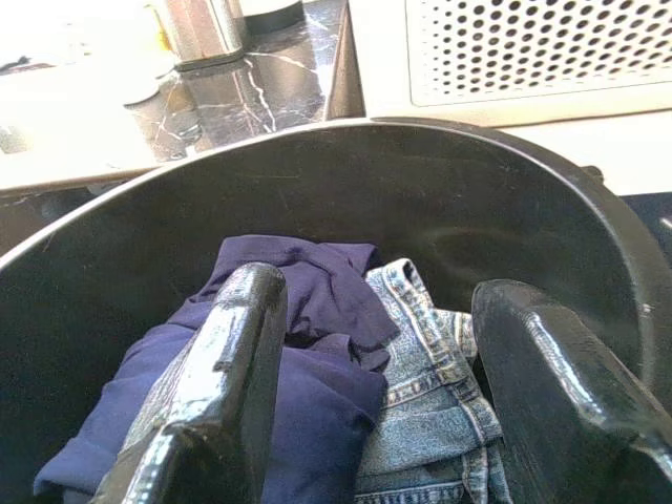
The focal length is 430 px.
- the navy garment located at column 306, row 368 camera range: 0.229 metres.
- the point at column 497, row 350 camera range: 0.090 metres.
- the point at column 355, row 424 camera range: 0.214 metres.
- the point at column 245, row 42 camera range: 0.673 metres.
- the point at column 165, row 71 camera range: 0.671 metres.
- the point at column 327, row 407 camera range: 0.209 metres.
